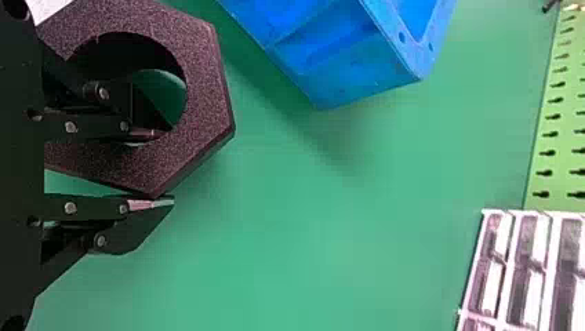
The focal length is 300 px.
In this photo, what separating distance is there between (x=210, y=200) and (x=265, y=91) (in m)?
0.099

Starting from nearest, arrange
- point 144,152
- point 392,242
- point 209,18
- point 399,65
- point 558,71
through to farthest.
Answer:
1. point 144,152
2. point 399,65
3. point 209,18
4. point 392,242
5. point 558,71

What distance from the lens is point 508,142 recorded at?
0.551 meters

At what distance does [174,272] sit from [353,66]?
0.611ft

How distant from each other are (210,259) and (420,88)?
1.072 feet

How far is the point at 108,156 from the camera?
131 millimetres

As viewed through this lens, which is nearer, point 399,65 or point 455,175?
point 399,65

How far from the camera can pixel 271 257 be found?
0.239 metres

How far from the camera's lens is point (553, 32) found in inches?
30.48

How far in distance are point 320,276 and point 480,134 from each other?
0.384 metres

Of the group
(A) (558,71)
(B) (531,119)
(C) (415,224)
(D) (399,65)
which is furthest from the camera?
(A) (558,71)

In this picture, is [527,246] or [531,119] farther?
[531,119]

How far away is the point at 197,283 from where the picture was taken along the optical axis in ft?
0.666

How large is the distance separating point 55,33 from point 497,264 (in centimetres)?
50.7

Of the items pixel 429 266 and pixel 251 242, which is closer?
pixel 251 242

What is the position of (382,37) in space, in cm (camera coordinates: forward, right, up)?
(18.2, 5.4, 8.0)

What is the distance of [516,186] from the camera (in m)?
0.563

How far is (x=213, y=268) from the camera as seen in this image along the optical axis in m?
0.210

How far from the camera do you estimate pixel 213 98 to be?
0.456 feet

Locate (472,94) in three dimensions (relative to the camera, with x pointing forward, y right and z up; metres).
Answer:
(0.474, 0.286, 0.118)

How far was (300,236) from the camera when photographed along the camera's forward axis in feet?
0.843

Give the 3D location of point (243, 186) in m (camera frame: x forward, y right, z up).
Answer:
(0.228, -0.038, -0.014)

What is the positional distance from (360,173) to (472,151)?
262 mm
